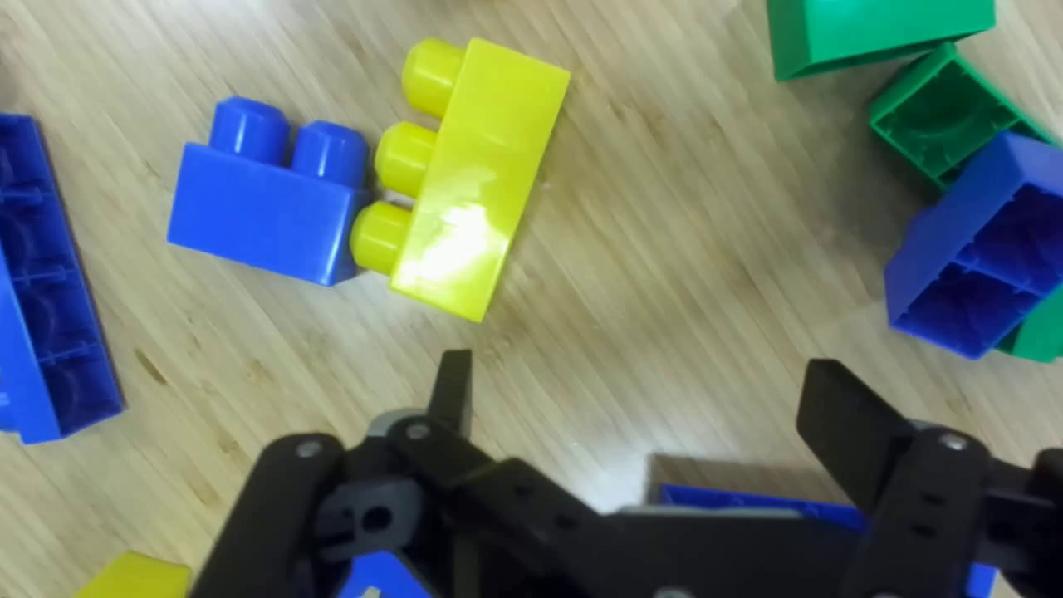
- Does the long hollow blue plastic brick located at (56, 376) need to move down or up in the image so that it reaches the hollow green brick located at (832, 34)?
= up
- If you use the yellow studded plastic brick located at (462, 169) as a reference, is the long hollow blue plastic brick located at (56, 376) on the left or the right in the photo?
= left
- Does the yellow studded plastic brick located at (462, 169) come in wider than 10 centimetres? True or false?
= false
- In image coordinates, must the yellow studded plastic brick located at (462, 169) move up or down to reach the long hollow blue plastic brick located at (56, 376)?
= down
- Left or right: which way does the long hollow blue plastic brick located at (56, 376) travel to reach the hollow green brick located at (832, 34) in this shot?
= right
